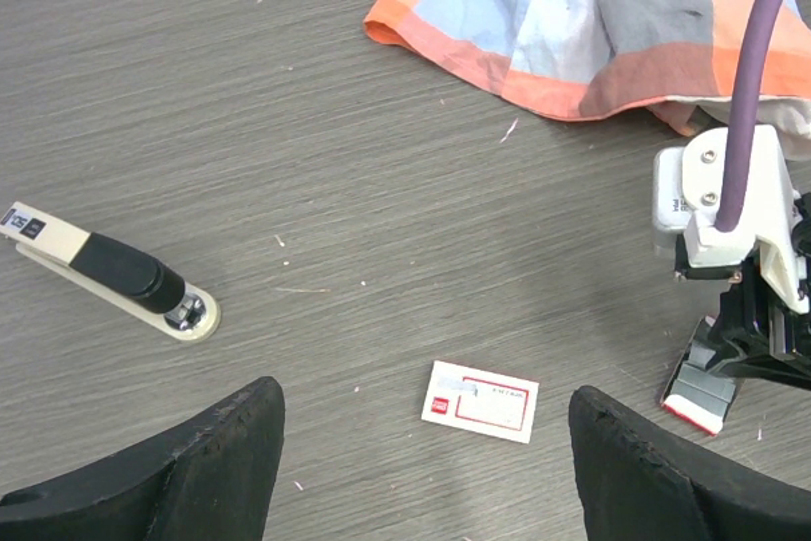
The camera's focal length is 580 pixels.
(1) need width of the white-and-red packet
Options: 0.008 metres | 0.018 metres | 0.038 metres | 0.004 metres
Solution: 0.038 metres
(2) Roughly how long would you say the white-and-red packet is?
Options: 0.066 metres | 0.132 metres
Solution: 0.066 metres
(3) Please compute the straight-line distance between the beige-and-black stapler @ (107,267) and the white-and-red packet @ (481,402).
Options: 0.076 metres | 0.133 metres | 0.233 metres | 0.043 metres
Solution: 0.233 metres
